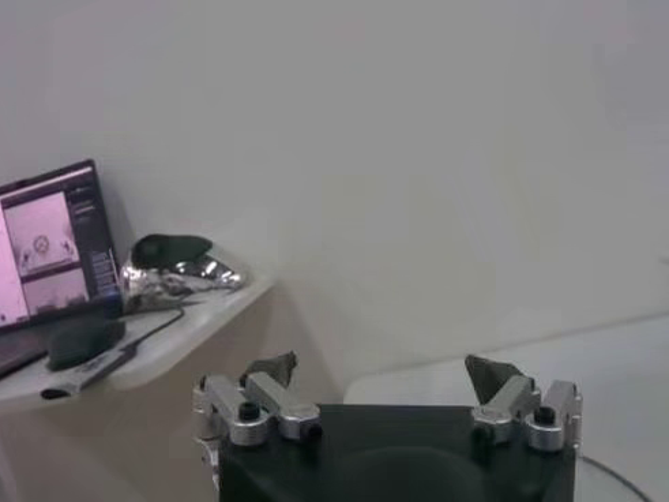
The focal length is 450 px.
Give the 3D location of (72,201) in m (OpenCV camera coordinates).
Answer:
(-0.430, -0.082, 0.770)

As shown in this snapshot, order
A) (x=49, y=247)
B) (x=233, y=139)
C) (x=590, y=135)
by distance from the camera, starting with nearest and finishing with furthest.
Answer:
(x=590, y=135) → (x=233, y=139) → (x=49, y=247)

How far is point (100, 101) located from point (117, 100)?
0.106ft

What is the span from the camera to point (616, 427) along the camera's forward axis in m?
0.441

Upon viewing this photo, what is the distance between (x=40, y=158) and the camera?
2.626 feet

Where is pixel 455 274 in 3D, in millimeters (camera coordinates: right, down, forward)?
(190, 37, 689)

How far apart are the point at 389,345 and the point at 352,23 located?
0.496 meters

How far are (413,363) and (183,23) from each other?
643mm

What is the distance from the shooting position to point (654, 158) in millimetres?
596

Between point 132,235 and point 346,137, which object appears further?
point 132,235

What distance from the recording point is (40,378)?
489 millimetres

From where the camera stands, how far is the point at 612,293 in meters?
0.642

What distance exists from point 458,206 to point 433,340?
21.9 centimetres

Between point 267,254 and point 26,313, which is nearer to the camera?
point 267,254

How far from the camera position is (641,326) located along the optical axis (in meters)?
0.616

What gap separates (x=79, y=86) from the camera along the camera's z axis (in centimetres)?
75.8

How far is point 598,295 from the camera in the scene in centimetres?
64.7

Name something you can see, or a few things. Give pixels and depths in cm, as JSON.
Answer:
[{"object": "laptop", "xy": [23, 244], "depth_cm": 80.2}]
